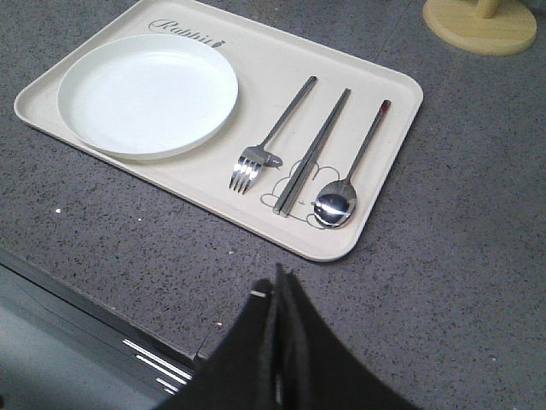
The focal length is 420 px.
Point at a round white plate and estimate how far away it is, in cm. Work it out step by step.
Pixel: (147, 96)
Edges: (58, 96), (236, 96)
Size in the image = 236 - 58 = 178 px
True size ≈ 18.4 cm
Distance = focal length * true size / size in the image = 420 * 18.4 / 178 = 43.4 cm
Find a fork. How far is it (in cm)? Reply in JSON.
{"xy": [254, 157], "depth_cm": 40.9}
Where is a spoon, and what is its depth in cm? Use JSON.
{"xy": [334, 205], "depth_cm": 38.1}
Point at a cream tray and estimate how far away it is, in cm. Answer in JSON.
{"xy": [271, 61], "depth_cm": 50.5}
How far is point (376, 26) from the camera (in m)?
0.560
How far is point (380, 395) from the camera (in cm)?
6.3
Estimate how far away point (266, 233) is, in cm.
35.9
